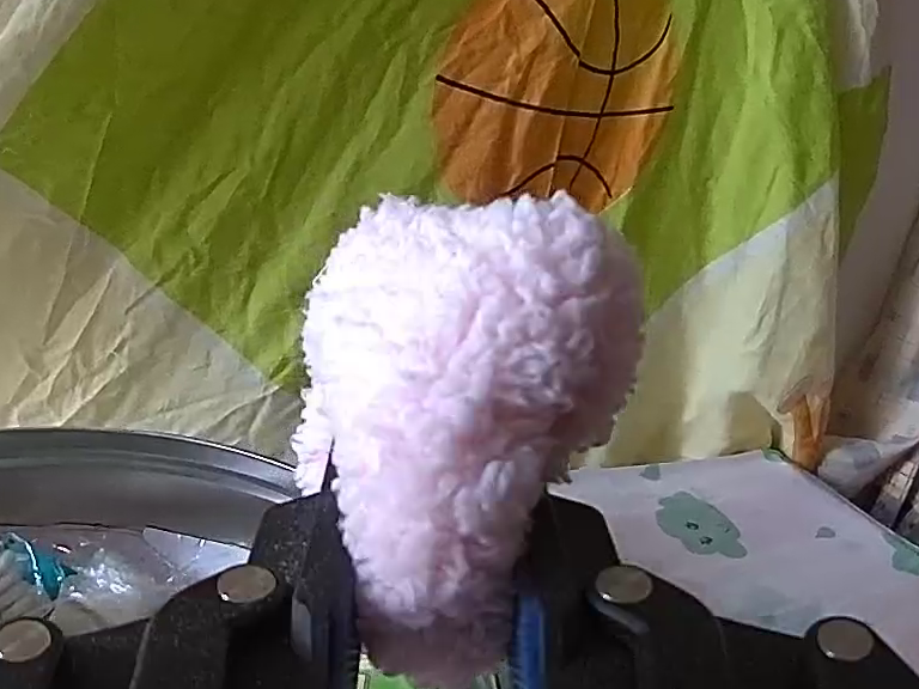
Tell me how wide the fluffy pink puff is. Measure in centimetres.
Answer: Around 4.1cm.
